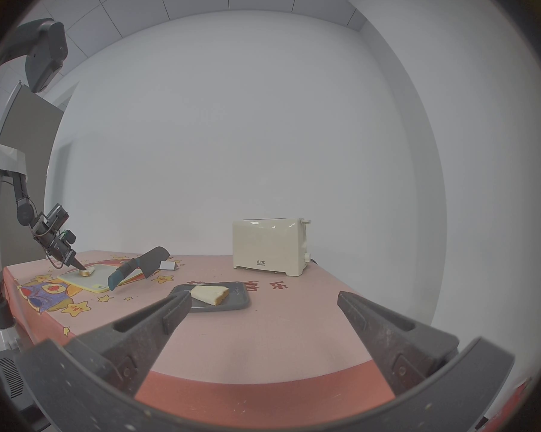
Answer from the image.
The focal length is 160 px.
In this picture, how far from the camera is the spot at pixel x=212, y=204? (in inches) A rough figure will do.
27 in or so.
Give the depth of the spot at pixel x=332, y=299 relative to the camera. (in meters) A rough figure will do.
Roughly 0.28 m from the viewpoint.
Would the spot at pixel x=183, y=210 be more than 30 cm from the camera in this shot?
yes
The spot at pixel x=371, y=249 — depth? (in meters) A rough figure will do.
Looks like 0.78 m.
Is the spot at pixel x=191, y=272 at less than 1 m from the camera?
yes
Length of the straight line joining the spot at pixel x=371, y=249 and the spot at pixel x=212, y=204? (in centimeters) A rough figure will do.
They're about 87 cm apart.
